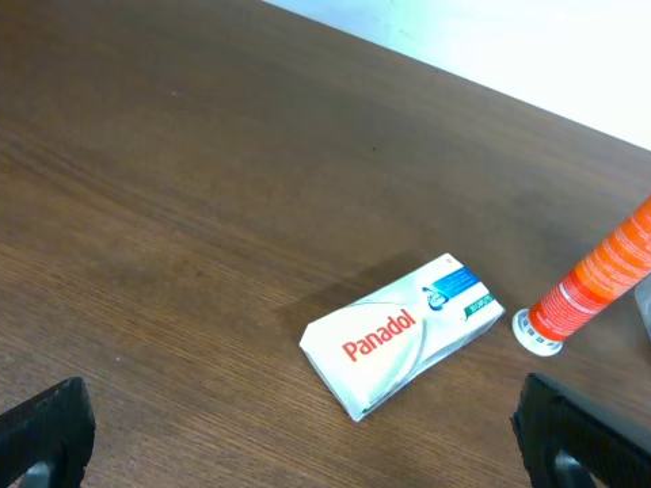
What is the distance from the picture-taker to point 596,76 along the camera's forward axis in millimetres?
535

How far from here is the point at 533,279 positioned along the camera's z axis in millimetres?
343

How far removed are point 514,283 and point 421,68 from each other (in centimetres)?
33.5

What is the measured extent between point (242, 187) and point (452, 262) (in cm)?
15.9

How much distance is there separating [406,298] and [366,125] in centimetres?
22.8

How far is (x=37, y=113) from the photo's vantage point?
32.2 centimetres

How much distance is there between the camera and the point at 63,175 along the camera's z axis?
289 millimetres

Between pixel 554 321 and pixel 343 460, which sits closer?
pixel 343 460

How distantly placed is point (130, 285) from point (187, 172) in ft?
0.349

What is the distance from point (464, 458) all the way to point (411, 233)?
0.534 ft

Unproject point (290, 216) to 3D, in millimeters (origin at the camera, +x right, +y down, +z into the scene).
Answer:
(-25, -20, 320)

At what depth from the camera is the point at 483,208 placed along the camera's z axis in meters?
0.390

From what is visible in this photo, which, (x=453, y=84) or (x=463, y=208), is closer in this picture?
(x=463, y=208)

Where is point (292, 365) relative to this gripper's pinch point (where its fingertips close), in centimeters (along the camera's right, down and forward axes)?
(-1.4, 3.3, 14.8)

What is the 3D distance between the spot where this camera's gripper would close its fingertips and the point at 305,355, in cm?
15.7

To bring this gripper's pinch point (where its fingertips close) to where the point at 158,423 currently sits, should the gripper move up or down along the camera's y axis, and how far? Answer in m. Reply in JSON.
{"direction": "down", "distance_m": 0.051}

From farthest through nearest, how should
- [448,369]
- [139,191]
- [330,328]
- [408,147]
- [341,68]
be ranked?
[341,68], [408,147], [139,191], [448,369], [330,328]

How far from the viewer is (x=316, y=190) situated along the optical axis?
34.7cm

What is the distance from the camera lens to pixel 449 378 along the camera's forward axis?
0.264 m

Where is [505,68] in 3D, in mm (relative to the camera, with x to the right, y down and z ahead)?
(224, -219, 556)

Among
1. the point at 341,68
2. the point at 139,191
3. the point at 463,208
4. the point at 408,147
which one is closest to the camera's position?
the point at 139,191

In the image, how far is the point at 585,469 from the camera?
0.247ft

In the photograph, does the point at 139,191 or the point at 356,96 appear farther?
the point at 356,96

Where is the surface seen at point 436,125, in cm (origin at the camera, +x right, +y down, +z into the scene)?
(11.6, -12.5, 46.9)

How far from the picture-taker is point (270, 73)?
0.449 metres

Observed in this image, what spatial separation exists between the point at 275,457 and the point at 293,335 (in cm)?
6.8

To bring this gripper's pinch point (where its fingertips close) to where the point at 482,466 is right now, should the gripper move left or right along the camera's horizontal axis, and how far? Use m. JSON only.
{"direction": "right", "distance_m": 0.087}
